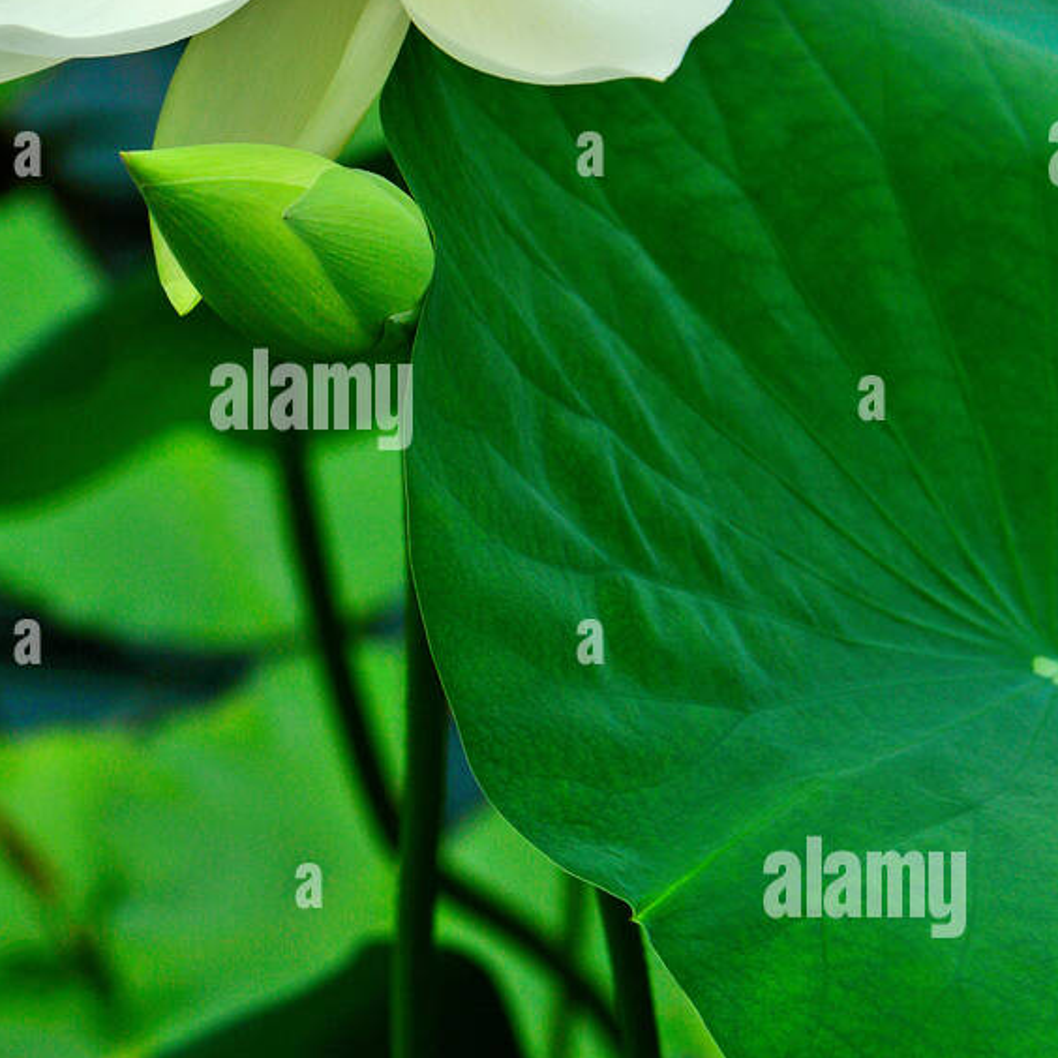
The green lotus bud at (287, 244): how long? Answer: Probably 2.0 inches.
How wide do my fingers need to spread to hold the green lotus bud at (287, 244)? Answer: Somewhere near 1.2 inches.
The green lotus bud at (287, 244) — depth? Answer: It's roughly 18.5 inches from the lens.
